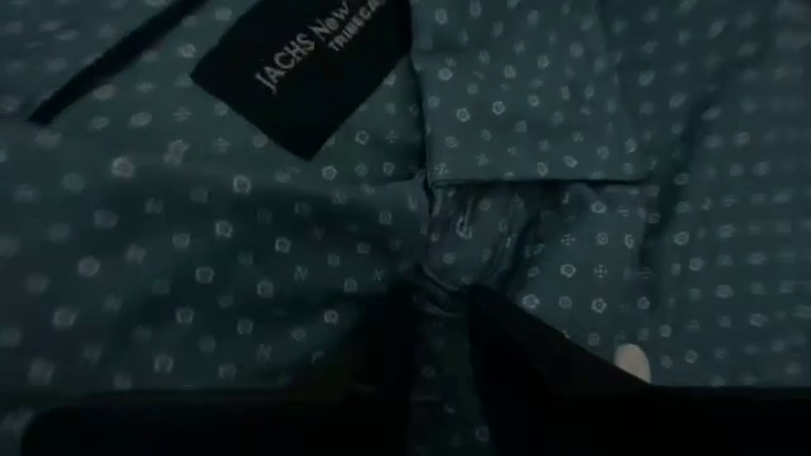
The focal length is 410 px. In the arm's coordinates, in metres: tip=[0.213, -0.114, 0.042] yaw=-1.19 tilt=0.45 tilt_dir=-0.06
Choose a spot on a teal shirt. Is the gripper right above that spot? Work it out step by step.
Teal shirt: at (459, 247)
Spot straight below the gripper: (446, 303)
Gap right in the picture ~ 0.001 m
Gap up in the picture ~ 0.014 m
Picture right, in the arm's axes = (cos(yaw), sin(yaw)) = (cos(-1.19), sin(-1.19)) = (0.372, -0.928)
Picture up, in the arm's axes = (-sin(yaw), cos(yaw)) = (0.928, 0.372)
Move = gap right * picture right + gap up * picture up = 0.001 * (0.372, -0.928) + 0.014 * (0.928, 0.372) = (0.013, 0.004) m
Target = tip + move = (0.213, -0.114) + (0.013, 0.004) = (0.226, -0.110) m
Distance to move = sqrt(0.013**2 + 0.004**2) = 0.014 m
Lined up (within 0.02 m)? 0.014 < 0.02, so yes
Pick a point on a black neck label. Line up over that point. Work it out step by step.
Black neck label: at (303, 65)
Spot straight below the gripper: (446, 303)
Gap right in the picture ~ -0.037 m
Gap up in the picture ~ 0.059 m
Picture right, in the arm's axes = (cos(yaw), sin(yaw)) = (cos(-1.19), sin(-1.19)) = (0.372, -0.928)
Picture up, in the arm's axes = (-sin(yaw), cos(yaw)) = (0.928, 0.372)
Move = gap right * picture right + gap up * picture up = -0.037 * (0.372, -0.928) + 0.059 * (0.928, 0.372) = (0.041, 0.056) m
Target = tip + move = (0.213, -0.114) + (0.041, 0.056) = (0.254, -0.058) m
Distance to move = sqrt(0.041**2 + 0.056**2) = 0.069 m
Already lined up (within 0.02 m)? 0.069 >= 0.02, so no
